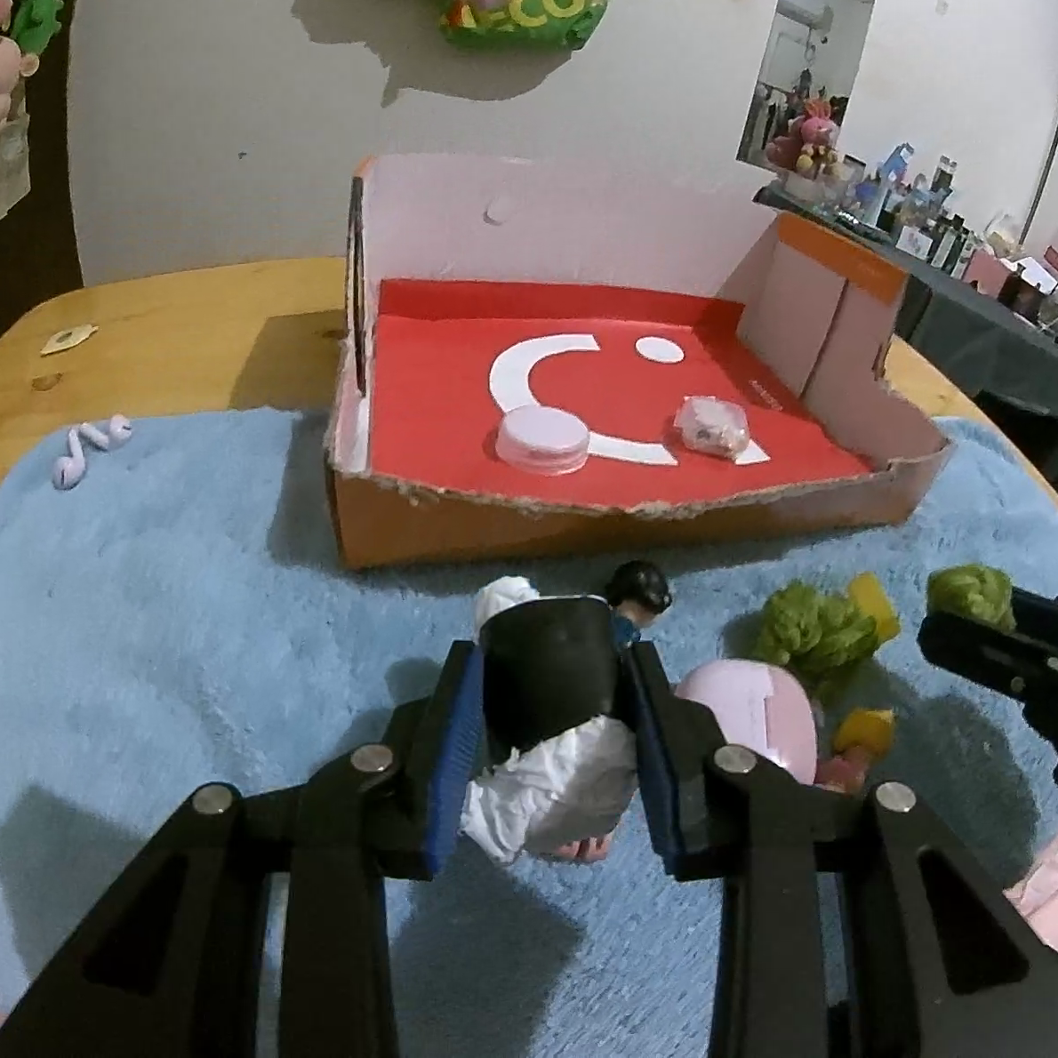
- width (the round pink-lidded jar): 3.9 centimeters
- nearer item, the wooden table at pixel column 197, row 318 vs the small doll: the small doll
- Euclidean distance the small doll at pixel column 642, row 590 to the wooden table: 36.8 centimeters
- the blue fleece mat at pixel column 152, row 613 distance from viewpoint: 15.3 centimeters
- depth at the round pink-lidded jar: 22.3 centimeters
